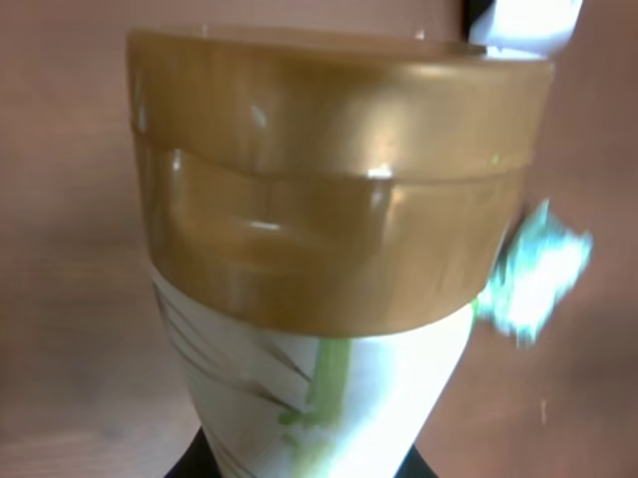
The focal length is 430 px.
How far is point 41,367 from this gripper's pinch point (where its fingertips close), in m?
0.36

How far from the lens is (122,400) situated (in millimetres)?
378

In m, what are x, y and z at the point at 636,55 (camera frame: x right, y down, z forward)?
(0.358, -0.209, 0.505)

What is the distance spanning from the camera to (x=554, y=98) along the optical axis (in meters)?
0.48

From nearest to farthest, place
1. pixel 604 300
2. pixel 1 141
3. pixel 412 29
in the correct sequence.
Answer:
pixel 1 141
pixel 412 29
pixel 604 300

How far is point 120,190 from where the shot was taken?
0.37m

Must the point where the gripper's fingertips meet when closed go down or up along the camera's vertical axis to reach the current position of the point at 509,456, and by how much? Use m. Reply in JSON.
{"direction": "down", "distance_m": 0.206}

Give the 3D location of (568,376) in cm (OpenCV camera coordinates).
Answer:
(28.1, 15.6, 49.9)

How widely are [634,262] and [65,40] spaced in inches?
25.01

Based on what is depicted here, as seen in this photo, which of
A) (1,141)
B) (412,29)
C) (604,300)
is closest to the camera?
(1,141)

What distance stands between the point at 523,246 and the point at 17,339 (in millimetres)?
486

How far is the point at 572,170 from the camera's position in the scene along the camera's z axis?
489 mm

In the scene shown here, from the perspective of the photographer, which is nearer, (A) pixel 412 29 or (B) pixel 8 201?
(B) pixel 8 201

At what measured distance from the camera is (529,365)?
485 millimetres

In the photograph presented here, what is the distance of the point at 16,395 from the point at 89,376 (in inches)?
2.40

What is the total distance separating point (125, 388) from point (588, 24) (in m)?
0.61

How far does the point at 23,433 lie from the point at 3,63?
0.32m

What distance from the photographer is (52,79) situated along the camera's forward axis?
35.3 cm

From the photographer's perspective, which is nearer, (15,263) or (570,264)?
(15,263)

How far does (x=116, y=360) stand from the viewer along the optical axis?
0.38m

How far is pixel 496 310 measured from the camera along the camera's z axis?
44.1 centimetres

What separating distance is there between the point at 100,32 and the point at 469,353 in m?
0.47

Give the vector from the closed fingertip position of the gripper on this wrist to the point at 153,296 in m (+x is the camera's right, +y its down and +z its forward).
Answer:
(-0.143, 0.018, 0.286)

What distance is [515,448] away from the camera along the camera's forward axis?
485 mm

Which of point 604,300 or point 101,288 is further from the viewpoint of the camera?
point 604,300

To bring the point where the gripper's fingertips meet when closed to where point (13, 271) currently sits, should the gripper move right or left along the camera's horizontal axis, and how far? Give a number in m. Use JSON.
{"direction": "left", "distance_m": 0.254}

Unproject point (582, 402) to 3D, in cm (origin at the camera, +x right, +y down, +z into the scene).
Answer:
(30.1, 18.8, 50.6)
